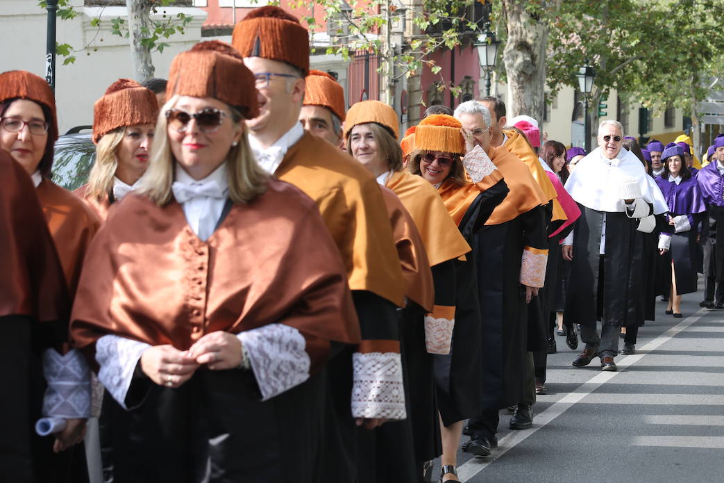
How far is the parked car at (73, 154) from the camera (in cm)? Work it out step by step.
Edge pixels: (80, 131), (73, 191)
True size ≈ 37.2 cm
Size in pixels = √((80 − 73)² + (191 − 131)²) = 60 px
Focal length ≈ 1370 px
Depth = focal length × true size ÷ size in pixels = 1370 × 37.2 ÷ 60 = 849.4 cm
